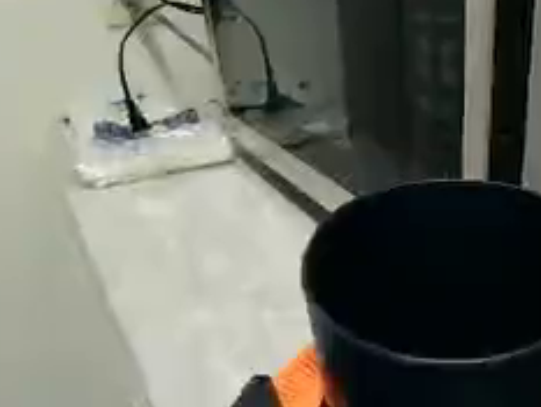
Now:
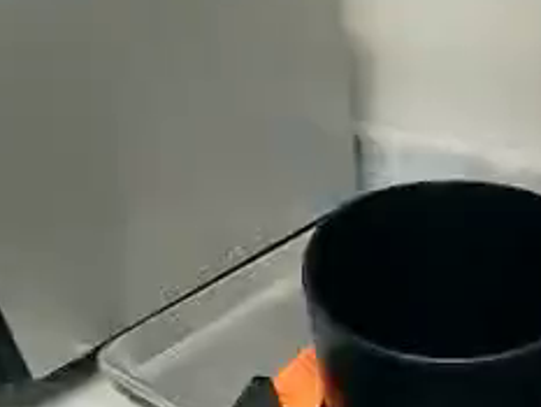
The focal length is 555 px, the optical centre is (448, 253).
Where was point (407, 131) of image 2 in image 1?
out of view
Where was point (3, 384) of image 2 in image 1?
hidden
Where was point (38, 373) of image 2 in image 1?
hidden
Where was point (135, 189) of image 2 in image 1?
out of view
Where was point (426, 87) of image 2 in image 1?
out of view
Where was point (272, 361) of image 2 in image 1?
out of view
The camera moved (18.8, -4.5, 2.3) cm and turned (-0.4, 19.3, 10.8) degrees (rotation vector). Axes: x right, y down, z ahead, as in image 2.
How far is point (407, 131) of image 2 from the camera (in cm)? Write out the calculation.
Match in image 1: out of view, so can't triangulate
Estimated depth ≈ 61.6 cm
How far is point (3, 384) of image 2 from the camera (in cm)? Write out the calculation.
Match in image 1: hidden, so can't triangulate
Estimated depth ≈ 34.6 cm
